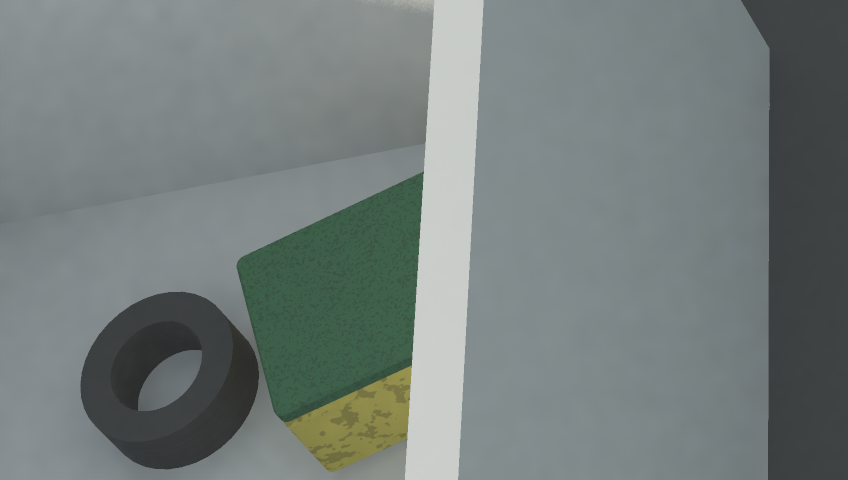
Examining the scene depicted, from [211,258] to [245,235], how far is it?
13 millimetres

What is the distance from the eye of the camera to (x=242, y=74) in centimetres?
114.2

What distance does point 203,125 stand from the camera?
116.8 centimetres

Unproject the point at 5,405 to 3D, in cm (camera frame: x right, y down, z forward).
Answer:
(-13.6, 5.4, 118.5)

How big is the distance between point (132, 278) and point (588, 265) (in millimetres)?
285

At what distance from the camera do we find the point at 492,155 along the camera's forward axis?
2.913 feet

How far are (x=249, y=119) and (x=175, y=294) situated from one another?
0.06 m

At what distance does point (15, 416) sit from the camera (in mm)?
1181

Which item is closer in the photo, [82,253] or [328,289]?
[328,289]

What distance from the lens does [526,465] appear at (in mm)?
874

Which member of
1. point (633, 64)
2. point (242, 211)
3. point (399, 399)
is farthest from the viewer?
point (242, 211)

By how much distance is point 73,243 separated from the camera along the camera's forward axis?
1.21 m

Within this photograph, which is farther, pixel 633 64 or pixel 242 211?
pixel 242 211

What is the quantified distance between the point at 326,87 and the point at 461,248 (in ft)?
0.95

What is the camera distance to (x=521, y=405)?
0.88 m

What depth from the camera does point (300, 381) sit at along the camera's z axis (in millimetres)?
1090

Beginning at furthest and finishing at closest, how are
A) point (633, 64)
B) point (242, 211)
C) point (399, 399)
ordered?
point (242, 211), point (399, 399), point (633, 64)

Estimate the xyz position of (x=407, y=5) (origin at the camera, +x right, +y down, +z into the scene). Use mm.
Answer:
(-5, -71, 1105)

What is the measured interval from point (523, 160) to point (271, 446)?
0.25 m

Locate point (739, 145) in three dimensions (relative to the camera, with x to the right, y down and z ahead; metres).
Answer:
(0.094, -0.028, 1.089)

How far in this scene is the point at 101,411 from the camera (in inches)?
44.98

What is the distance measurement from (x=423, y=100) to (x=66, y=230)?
0.14 m
